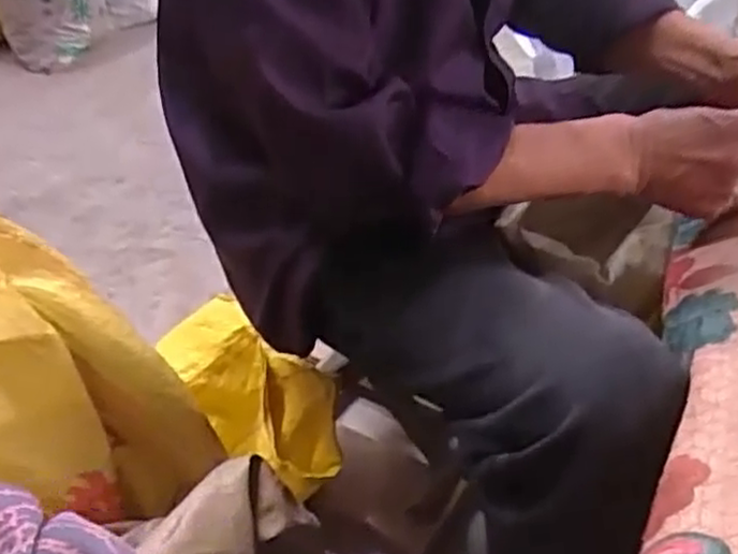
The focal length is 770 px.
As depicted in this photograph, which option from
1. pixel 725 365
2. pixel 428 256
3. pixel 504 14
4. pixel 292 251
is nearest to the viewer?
pixel 725 365

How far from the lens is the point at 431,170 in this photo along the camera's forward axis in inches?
23.03

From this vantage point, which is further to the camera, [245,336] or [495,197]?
[245,336]

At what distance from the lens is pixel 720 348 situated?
493 millimetres

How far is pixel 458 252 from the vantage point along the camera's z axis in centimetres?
61.0

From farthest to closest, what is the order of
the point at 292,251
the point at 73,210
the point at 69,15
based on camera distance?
the point at 69,15 > the point at 73,210 > the point at 292,251

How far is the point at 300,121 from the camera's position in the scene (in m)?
0.570

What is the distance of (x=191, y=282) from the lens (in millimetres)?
1444

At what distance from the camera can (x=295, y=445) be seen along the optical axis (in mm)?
910

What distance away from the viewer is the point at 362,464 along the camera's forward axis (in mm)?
1018

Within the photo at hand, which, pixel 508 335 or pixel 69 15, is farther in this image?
pixel 69 15

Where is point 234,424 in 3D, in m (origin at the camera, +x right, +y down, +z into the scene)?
(-0.166, 0.181, 0.949)

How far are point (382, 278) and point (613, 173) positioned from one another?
0.206 m

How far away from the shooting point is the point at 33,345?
67.0cm

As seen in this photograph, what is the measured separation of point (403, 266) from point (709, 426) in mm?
268

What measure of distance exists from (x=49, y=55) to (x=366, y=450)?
157.5 cm

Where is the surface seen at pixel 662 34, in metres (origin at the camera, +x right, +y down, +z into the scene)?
(0.318, -0.262, 0.834)

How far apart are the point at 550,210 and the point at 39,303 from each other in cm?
55.3

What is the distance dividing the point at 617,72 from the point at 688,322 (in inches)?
19.57

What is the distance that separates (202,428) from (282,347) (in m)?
0.121

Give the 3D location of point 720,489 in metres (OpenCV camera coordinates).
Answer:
(0.181, 0.109, 0.397)

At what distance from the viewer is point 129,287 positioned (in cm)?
134.8

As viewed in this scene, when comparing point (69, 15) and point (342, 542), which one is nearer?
point (342, 542)
